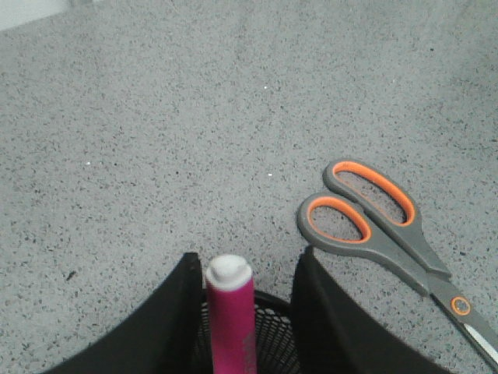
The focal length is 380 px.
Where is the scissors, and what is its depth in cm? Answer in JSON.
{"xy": [373, 226], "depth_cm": 25.8}
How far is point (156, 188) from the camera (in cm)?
27.8
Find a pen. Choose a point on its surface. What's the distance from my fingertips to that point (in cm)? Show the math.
Where the fingertips would meet: pixel (248, 280), depth ≈ 11.6 cm
Pen: pixel (231, 319), depth ≈ 12.4 cm
Forward = object depth − fingertip depth = 12.4 − 11.6 = 0.8 cm
Right of the fingertips ≈ -0.5 cm
Down from the fingertips ≈ 1.5 cm
Distance = √(forward² + right² + down²) = √(0.8² + (-0.5)² + 1.5²) = 1.8 cm
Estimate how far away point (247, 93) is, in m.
0.344
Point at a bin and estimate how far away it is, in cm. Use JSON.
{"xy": [272, 336], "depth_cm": 14.6}
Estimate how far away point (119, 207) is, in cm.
26.7
